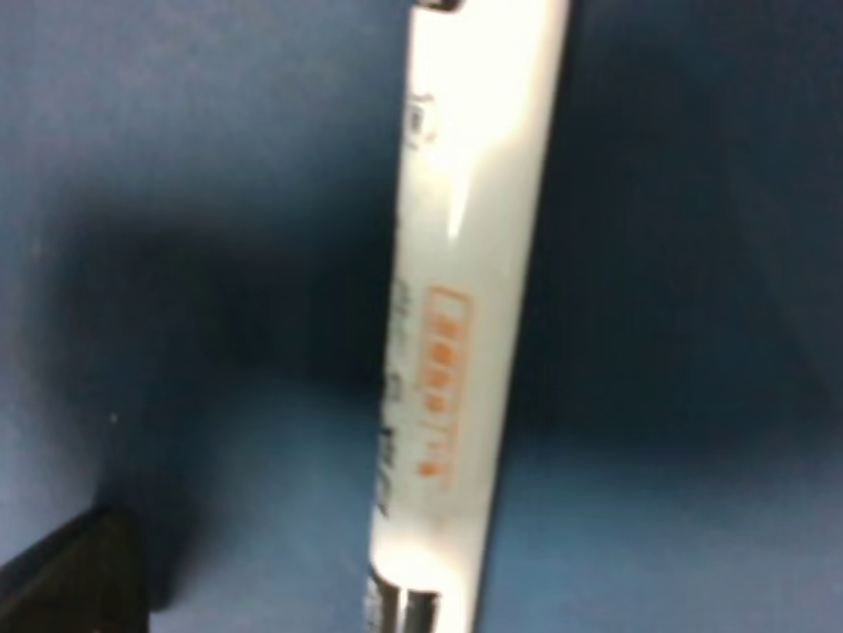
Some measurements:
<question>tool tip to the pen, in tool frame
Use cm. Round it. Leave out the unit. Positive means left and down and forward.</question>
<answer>(0, -7, -1)</answer>
